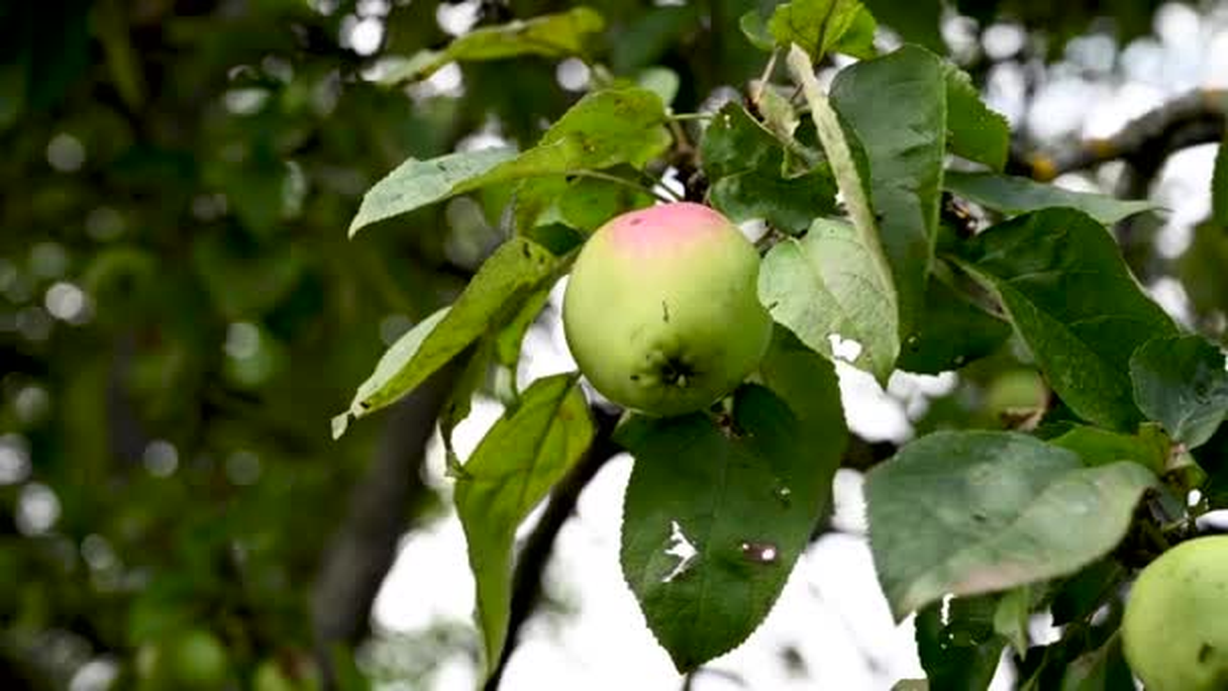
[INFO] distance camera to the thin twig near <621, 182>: 88.5 centimetres
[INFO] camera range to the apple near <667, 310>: 77.6 centimetres
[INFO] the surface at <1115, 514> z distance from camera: 68.9 centimetres
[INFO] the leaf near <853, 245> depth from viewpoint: 77.1 centimetres
